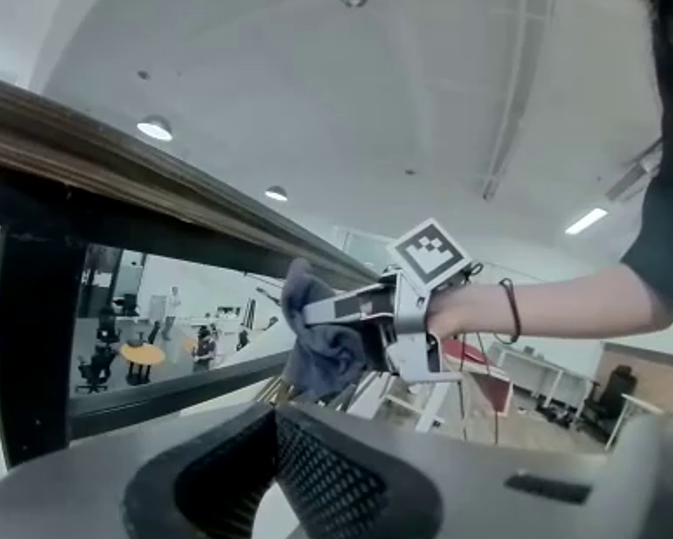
* **further back: the cloth seen at (x=313, y=341) or the rail seen at (x=58, y=145):** The cloth.
* **extra camera distance point (x=459, y=171) compared to point (x=461, y=298):** 462 cm.
* **d_depth(point (x=513, y=235), point (x=428, y=73)):** 230 cm.
* **distance between the cloth seen at (x=313, y=341) and point (x=258, y=32):** 377 cm.
* **point (x=258, y=32) depth:** 245 cm.
